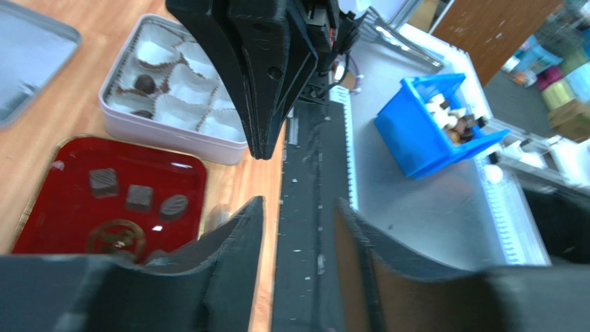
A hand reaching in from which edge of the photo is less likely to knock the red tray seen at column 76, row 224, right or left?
right

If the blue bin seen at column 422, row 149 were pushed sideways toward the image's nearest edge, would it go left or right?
right

